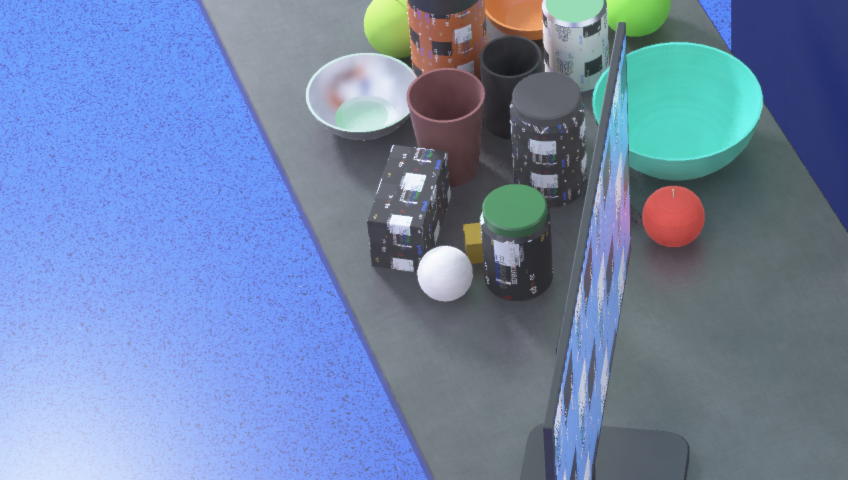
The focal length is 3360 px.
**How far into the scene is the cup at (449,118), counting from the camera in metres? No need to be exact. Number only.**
3.8

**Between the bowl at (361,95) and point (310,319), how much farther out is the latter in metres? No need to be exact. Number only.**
0.7

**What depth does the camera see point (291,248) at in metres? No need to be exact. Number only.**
4.7

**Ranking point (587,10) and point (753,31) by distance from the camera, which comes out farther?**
point (753,31)

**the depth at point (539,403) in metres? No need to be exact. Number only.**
3.6

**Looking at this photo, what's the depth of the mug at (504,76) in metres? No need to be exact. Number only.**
3.8

